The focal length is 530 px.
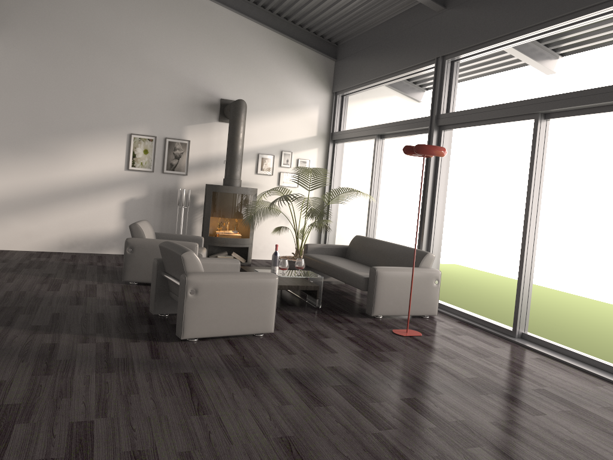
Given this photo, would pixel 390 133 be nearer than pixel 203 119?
Yes

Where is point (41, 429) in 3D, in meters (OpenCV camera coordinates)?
(-1.29, 1.07, 2.59)

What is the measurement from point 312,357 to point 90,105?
19.5 ft

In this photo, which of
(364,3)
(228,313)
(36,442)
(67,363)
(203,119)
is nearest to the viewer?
(36,442)

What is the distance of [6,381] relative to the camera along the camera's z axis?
3111mm

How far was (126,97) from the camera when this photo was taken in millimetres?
8323

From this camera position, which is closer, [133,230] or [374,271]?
[374,271]

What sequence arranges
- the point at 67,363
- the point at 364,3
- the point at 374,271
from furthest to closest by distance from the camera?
the point at 364,3, the point at 374,271, the point at 67,363

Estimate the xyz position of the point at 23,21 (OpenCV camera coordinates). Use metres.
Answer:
(-4.13, -2.74, 7.75)

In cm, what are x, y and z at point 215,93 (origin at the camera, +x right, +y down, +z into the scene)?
(-151, -192, 882)

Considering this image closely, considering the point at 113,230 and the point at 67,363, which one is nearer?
the point at 67,363

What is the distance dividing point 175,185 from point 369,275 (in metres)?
4.30

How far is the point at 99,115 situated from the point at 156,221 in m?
1.87

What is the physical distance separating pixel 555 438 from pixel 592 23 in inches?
205

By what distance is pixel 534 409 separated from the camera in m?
3.41

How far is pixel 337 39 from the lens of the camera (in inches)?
362

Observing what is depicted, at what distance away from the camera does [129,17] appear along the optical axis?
8261 mm

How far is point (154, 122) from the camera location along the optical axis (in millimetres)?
8503

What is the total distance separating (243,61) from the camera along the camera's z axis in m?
8.96

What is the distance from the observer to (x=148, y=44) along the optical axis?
839 centimetres

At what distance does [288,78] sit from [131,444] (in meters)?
7.58

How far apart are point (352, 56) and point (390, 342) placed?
561 centimetres

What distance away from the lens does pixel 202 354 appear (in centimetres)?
392
